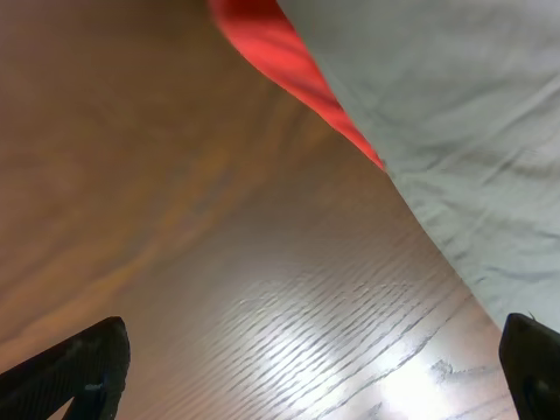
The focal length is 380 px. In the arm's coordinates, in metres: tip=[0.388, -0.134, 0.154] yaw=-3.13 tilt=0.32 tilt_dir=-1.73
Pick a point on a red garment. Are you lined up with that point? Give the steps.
Red garment: at (253, 23)
Where the gripper would land: (299, 234)
Error right in the image ≈ -0.028 m
Error up in the image ≈ 0.127 m
Image right, in the arm's axes = (cos(yaw), sin(yaw)) = (cos(-3.13), sin(-3.13)) = (-1.000, -0.012)
Image up, in the arm's axes = (-sin(yaw), cos(yaw)) = (0.012, -1.000)
Move = error right × image right + error up × image up = -0.028 × (-1.000, -0.012) + 0.127 × (0.012, -1.000) = (0.030, -0.127) m
Target = tip + move = (0.388, -0.134) + (0.030, -0.127) = (0.418, -0.261) m
Length of the move = √(0.030² + (-0.127)²) = 0.130 m
Lined up (within 0.02 m)? 0.130 ≥ 0.02, so no
